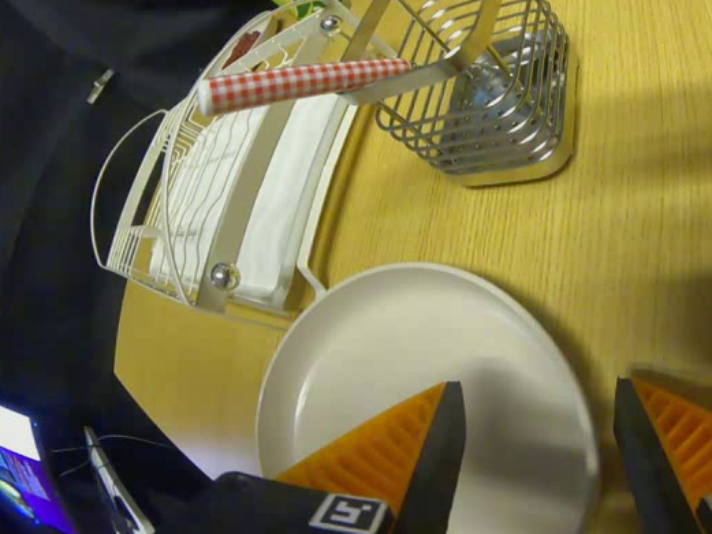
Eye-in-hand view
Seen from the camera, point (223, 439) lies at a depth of 15.0 inches.
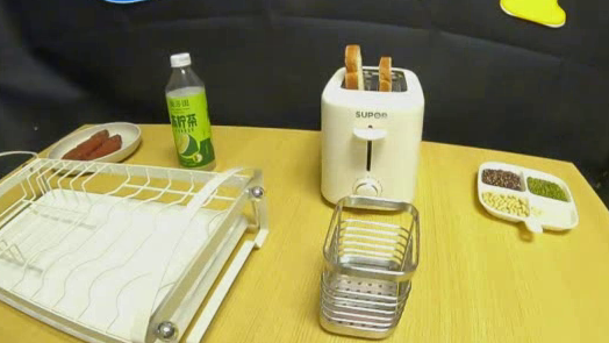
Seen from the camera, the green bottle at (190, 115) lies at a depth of 21.3 inches.
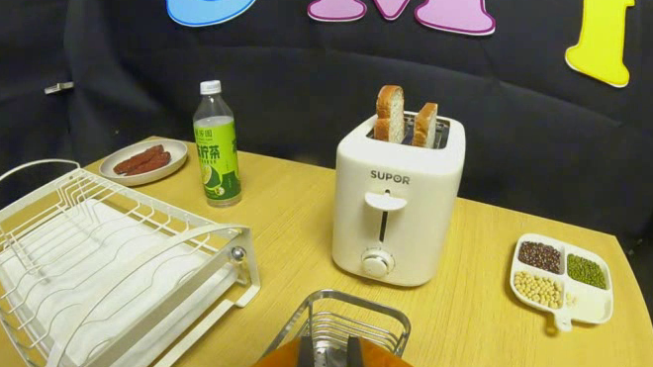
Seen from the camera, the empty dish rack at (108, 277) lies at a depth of 12.4 inches.
